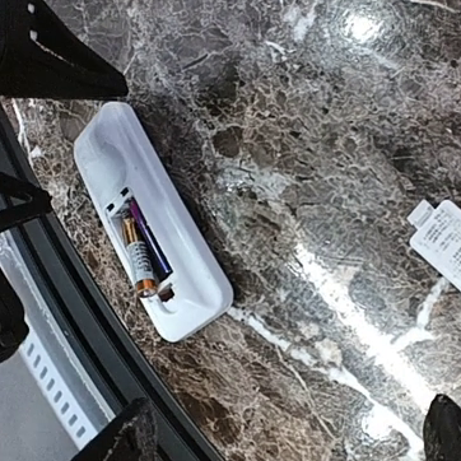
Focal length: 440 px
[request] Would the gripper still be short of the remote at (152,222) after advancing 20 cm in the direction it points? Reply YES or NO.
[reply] NO.
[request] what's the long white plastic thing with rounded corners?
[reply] a remote control, back side up
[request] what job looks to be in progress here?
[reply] Changing the batteries in a remote.
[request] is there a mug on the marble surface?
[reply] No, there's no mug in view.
